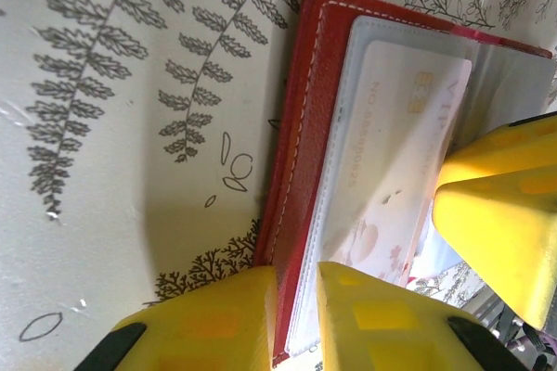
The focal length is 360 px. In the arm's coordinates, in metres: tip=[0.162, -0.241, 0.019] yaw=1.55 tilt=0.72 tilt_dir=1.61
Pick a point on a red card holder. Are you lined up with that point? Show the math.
Red card holder: at (330, 9)
Where the gripper would land if lowered vertically: (292, 278)
Offset right in the image ≈ 0.010 m
Offset up in the image ≈ 0.066 m
Image right, in the arm's axes = (cos(yaw), sin(yaw)) = (cos(1.55), sin(1.55)) = (0.021, 1.000)
Image up, in the arm's axes = (-sin(yaw), cos(yaw)) = (-1.000, 0.021)
Move = offset right × image right + offset up × image up = 0.010 × (0.021, 1.000) + 0.066 × (-1.000, 0.021) = (-0.066, 0.011) m
Goal = tip + move = (0.162, -0.241) + (-0.066, 0.011) = (0.096, -0.230) m
Distance to move = √((-0.066)² + 0.011²) = 0.067 m
Lined up (within 0.02 m)? 0.067 ≥ 0.02, so no
